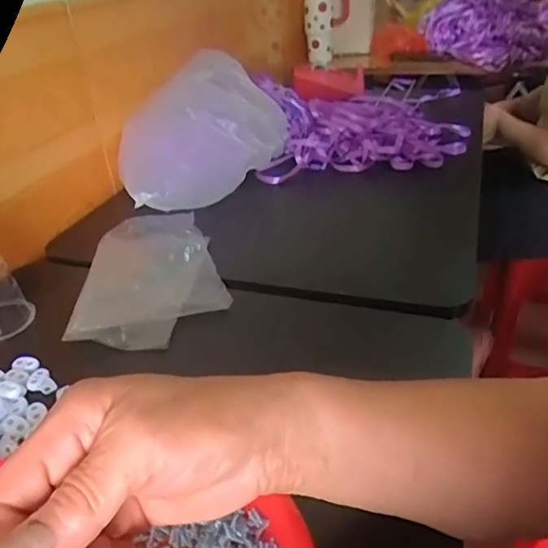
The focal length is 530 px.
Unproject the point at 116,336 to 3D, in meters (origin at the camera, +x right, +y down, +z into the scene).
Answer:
(-0.141, 0.056, 0.475)

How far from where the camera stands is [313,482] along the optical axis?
25.8 centimetres

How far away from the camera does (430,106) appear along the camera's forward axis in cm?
109.2

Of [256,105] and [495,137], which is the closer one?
[256,105]

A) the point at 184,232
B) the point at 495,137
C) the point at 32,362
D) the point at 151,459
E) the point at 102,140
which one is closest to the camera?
the point at 151,459

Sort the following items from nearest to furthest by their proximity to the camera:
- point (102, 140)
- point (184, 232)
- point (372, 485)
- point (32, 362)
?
point (372, 485) → point (32, 362) → point (184, 232) → point (102, 140)

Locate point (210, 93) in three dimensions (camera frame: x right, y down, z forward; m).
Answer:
(-0.088, -0.252, 0.743)

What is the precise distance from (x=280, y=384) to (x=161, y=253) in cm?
36.7

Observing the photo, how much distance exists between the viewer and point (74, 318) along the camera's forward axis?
0.497 metres

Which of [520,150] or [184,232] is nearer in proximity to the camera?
[184,232]

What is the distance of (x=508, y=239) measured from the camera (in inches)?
42.84

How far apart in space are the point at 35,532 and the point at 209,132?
567 millimetres

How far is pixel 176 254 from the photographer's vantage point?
1.940ft

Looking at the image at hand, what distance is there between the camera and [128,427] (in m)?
0.204

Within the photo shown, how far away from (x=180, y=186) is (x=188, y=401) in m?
0.483

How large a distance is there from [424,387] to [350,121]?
579 mm

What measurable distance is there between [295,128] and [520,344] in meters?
0.906

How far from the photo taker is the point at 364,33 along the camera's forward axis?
1.373 m

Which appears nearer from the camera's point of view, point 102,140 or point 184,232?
point 184,232

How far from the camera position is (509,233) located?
107.2 cm

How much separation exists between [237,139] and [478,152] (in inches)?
14.07

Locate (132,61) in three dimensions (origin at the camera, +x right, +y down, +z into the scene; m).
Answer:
(-0.188, -0.282, 0.703)

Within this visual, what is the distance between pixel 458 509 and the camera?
0.953ft
